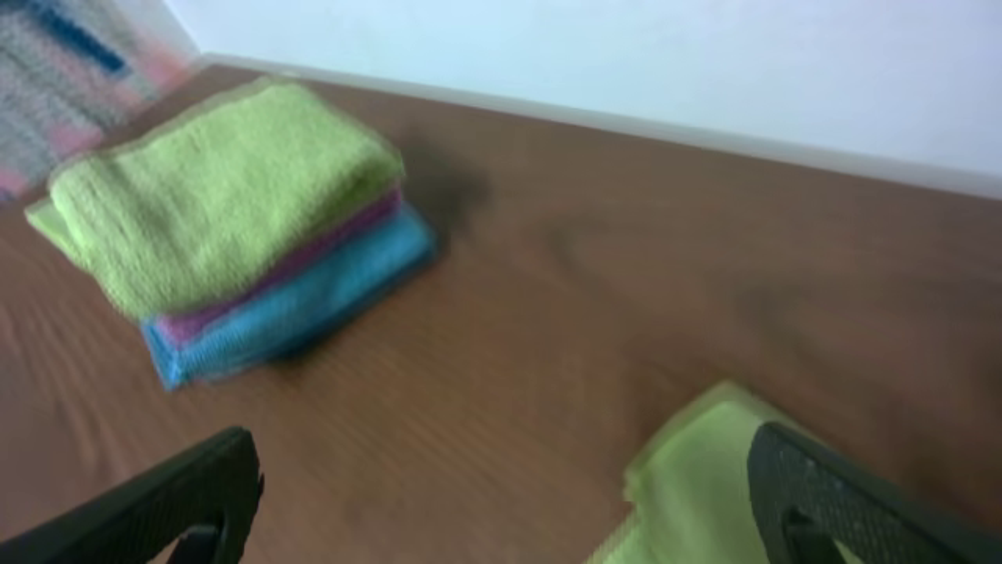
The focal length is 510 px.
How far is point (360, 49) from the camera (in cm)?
47.6
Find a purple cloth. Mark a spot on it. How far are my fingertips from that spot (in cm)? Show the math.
Where the fingertips would meet: at (495, 466), depth ≈ 9.5 cm
Purple cloth: at (179, 328), depth ≈ 24.3 cm
Forward = object depth - fingertip depth = 24.3 - 9.5 = 14.8 cm
Right of the fingertips ≈ -15.2 cm
Down from the fingertips ≈ -1.2 cm
Distance = √(forward² + right² + down²) = √(14.8² + (-15.2)² + (-1.2)²) = 21.2 cm
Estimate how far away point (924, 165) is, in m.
0.254
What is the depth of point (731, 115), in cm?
30.1
